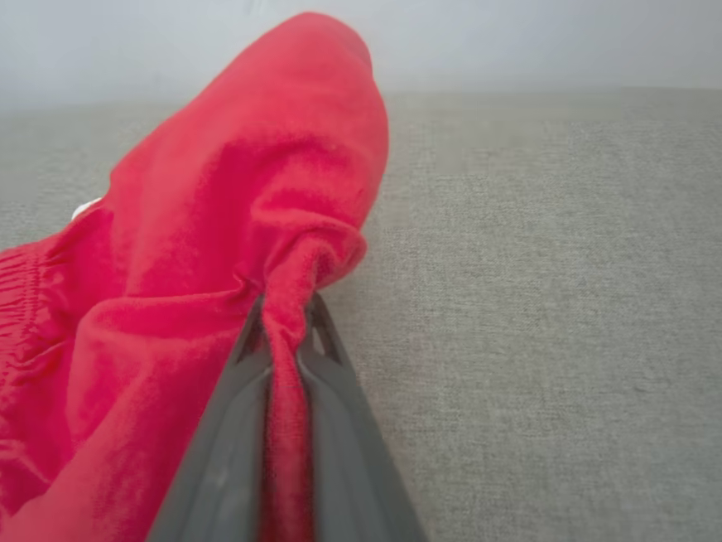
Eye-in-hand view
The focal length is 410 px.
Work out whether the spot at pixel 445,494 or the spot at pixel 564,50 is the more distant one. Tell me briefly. Farther: the spot at pixel 564,50
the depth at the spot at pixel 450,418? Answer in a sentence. The depth is 142 millimeters.
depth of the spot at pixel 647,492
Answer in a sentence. I'd estimate 137 millimeters.
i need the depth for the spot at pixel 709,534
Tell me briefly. About 133 millimeters.
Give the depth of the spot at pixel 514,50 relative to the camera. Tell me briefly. 340 millimeters or so.
